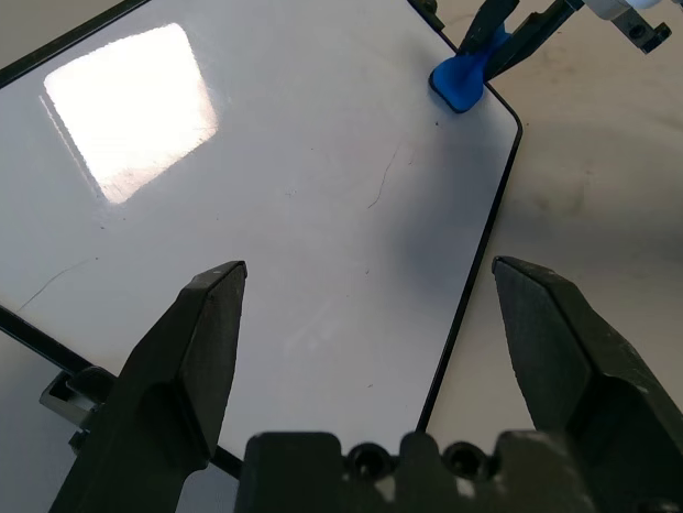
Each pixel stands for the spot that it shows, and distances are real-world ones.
How far do you reckon the spot at pixel [222, 187] is from the spot at pixel [157, 100]? 44 millimetres.
Let me know whether the spot at pixel [229, 424] is farther from the camera than 210 millimetres. (yes/no) No.
Tell me the distance from the camera to the spot at pixel [157, 100]. 177 millimetres.
From this vantage point, how far off is the spot at pixel [311, 364]? 178 millimetres.
What's the distance to the spot at pixel [668, 142] from the camera position? 297 millimetres.
Depth-wise, which is further back, the spot at pixel [222, 187] or the spot at pixel [654, 438]? The spot at pixel [222, 187].
How far is the spot at pixel [196, 177] to the spot at pixel [311, 364]? 90 millimetres.
